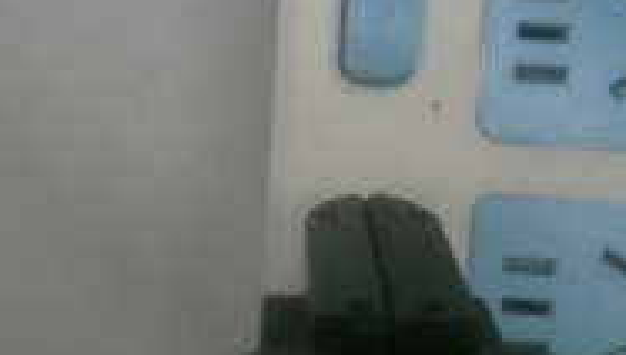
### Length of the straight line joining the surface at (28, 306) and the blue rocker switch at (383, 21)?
9.0cm.

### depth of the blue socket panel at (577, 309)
11.2cm.

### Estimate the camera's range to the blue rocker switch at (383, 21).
11.2cm.

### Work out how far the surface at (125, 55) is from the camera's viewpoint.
14.4cm.

